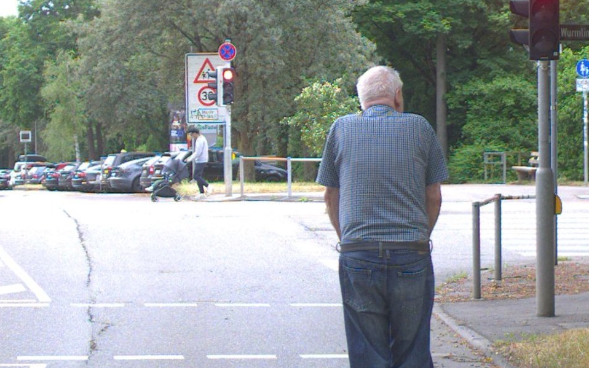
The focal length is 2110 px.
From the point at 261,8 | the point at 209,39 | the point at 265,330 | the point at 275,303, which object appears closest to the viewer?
the point at 265,330

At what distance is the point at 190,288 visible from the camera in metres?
22.3

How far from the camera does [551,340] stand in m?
16.2

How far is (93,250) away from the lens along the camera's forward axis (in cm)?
2784

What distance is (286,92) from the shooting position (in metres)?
58.6

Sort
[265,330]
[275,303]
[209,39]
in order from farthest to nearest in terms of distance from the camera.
[209,39]
[275,303]
[265,330]

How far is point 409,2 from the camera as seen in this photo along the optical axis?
6773cm

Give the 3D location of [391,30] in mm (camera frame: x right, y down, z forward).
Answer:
(3107, -4874, 67199)

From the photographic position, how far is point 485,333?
17.3 m

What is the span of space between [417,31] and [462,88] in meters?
3.32

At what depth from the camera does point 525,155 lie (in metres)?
65.2

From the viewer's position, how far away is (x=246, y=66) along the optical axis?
194 ft

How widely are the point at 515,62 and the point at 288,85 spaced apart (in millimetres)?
11673

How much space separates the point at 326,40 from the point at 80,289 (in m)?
38.3

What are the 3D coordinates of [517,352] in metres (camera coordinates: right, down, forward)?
(1.64, 1.23, 15.39)

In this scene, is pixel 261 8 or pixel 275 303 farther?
pixel 261 8

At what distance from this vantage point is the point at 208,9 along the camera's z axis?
58.1 m

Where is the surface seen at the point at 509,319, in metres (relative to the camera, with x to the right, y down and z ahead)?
(1.90, 1.19, 18.55)

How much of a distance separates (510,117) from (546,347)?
2041 inches

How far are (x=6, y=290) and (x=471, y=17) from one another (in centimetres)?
4592

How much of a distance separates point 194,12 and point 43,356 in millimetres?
44192
